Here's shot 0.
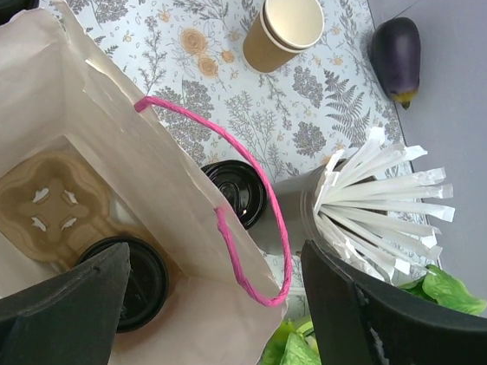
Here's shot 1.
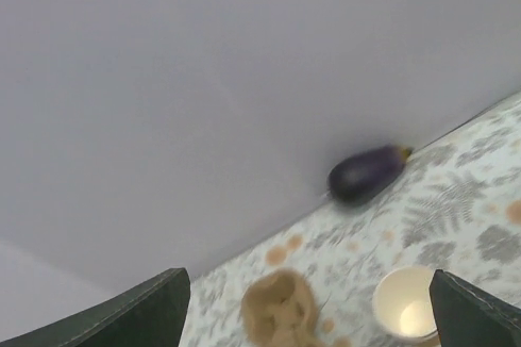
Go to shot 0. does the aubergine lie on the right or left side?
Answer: right
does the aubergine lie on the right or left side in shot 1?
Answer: right
